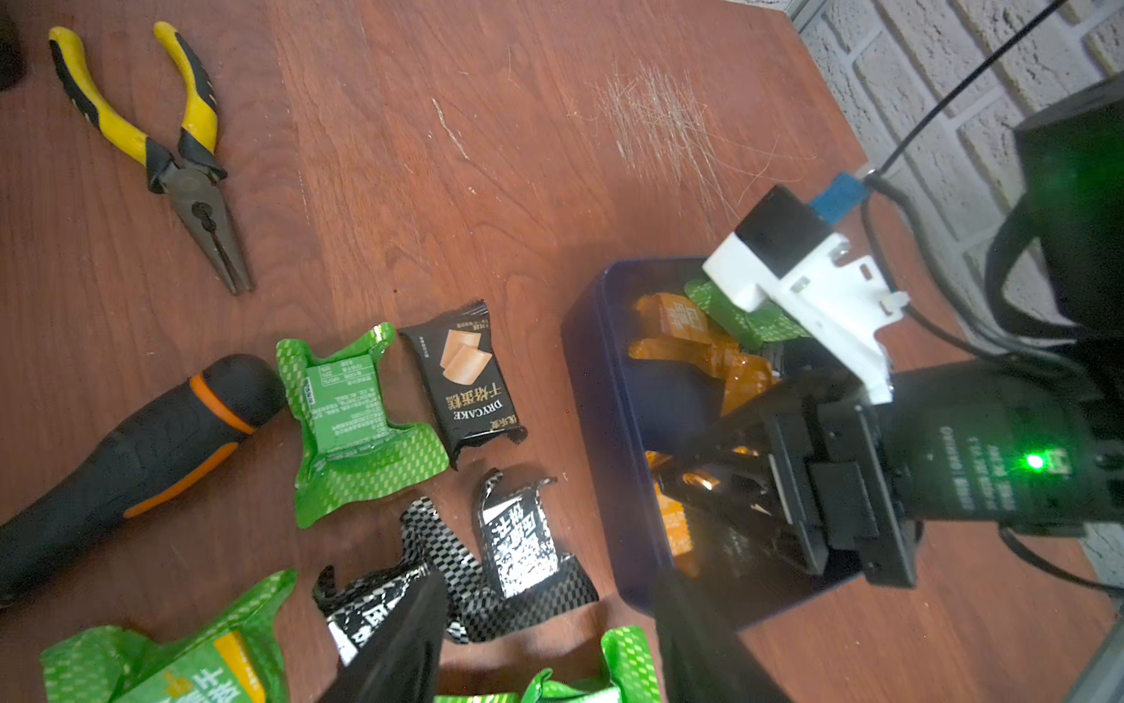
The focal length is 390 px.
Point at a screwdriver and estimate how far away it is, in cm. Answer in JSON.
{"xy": [177, 437], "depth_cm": 15.7}
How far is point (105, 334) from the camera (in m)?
0.187
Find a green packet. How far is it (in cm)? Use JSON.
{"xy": [369, 457], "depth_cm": 19.1}
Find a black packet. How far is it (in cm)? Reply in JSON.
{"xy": [474, 406], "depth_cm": 21.5}
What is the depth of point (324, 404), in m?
0.190
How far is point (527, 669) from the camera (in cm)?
20.0
